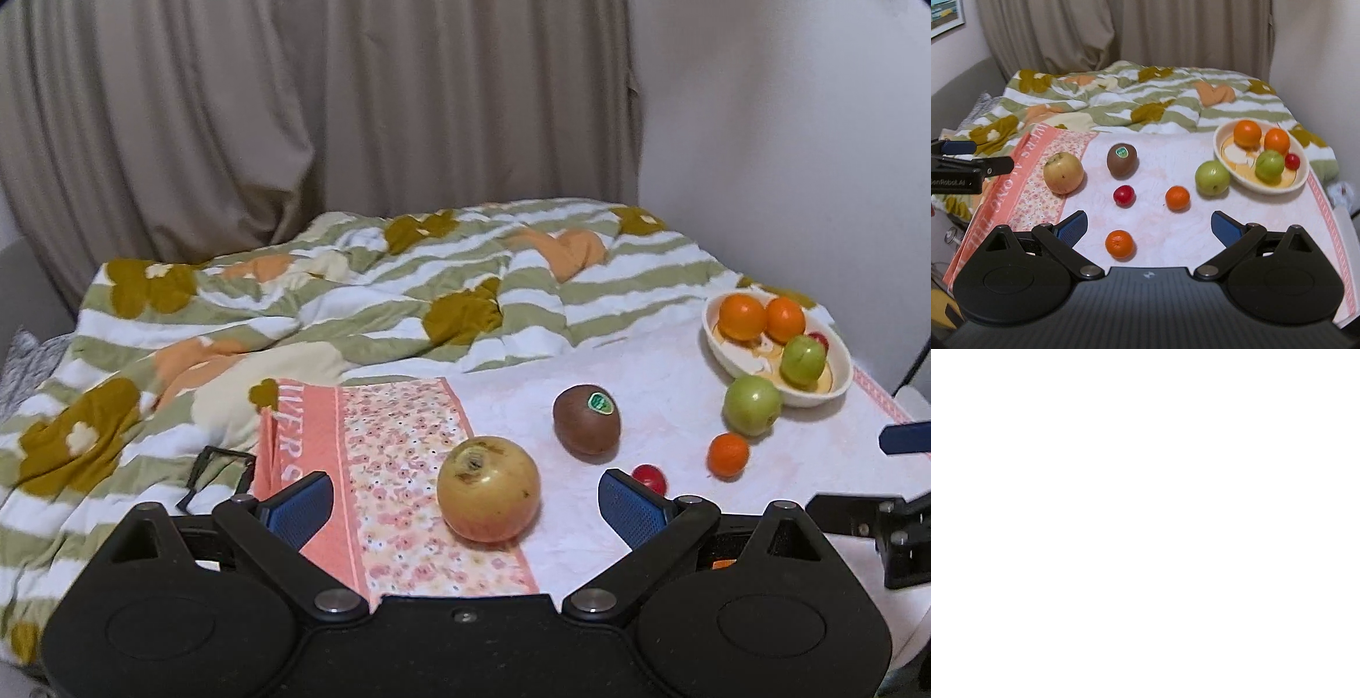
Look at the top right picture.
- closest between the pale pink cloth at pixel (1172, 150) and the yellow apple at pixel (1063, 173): yellow apple
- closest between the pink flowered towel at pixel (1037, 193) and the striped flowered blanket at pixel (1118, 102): pink flowered towel
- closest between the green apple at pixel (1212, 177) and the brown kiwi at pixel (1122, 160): green apple
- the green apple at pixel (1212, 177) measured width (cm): 5.4
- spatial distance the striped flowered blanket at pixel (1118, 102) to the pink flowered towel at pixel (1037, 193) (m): 0.648
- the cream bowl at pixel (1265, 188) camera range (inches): 10.4
